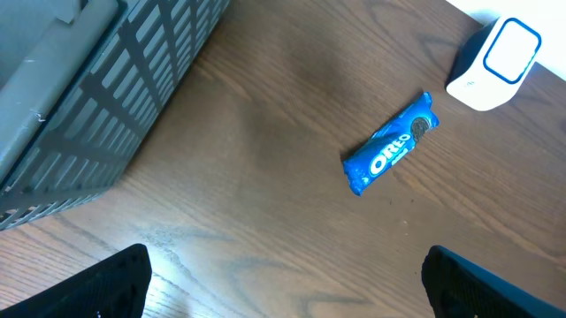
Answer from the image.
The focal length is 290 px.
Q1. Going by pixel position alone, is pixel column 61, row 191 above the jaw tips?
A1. yes

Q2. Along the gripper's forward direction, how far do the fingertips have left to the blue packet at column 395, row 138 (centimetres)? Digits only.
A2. 32

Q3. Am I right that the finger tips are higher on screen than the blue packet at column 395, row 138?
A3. no

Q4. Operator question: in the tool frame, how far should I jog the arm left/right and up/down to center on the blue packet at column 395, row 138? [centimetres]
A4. 16 to the right, 8 down

